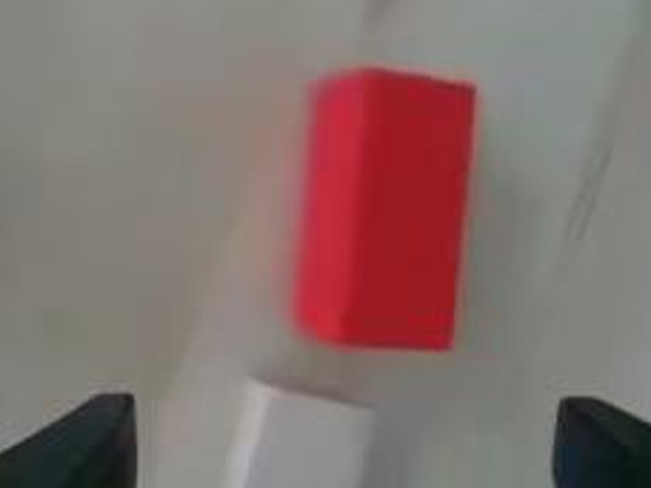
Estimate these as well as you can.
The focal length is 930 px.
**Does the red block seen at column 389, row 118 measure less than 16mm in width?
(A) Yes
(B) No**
B

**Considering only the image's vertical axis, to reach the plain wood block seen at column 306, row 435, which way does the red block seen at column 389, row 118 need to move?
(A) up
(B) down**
B

